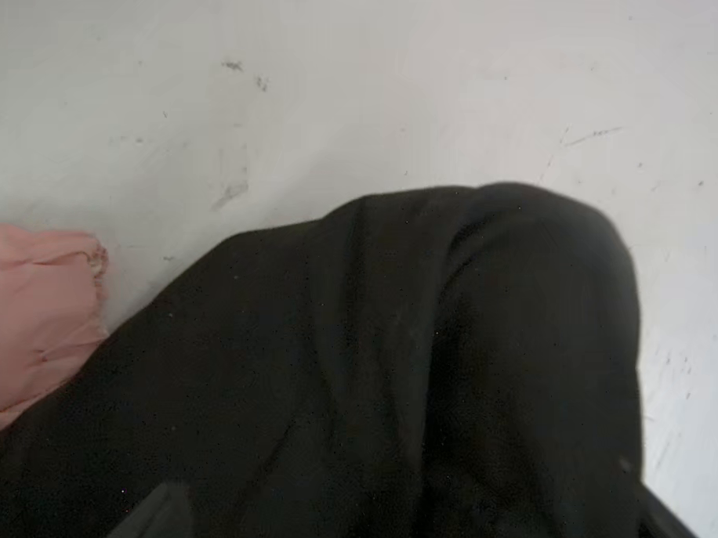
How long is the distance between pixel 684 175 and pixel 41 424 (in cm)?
26.2

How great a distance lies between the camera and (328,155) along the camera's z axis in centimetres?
23.8

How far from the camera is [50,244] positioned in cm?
20.4

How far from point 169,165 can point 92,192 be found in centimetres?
3.4

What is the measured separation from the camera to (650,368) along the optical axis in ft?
0.68

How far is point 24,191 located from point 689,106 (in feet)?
1.01

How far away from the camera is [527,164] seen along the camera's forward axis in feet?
0.76

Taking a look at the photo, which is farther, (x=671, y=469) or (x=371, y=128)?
(x=371, y=128)

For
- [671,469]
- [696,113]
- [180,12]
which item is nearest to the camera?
[671,469]

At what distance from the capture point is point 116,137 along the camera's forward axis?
24.5 cm

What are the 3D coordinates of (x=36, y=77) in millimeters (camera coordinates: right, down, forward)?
(-151, -86, 255)

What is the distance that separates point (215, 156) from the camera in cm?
24.0

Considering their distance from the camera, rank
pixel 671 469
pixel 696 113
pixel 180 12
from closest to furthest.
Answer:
1. pixel 671 469
2. pixel 696 113
3. pixel 180 12

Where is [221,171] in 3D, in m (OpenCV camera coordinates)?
(-0.060, -0.042, 0.238)

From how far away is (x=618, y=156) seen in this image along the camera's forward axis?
23.1 cm

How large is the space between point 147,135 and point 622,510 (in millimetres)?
230

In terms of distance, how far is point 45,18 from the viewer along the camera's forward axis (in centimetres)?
26.4

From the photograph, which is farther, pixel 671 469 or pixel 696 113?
pixel 696 113

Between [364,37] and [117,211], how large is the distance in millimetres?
137

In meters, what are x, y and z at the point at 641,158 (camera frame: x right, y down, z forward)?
(0.131, -0.048, 0.231)

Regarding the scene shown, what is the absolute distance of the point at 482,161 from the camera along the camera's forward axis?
0.23m

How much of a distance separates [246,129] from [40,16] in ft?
0.40
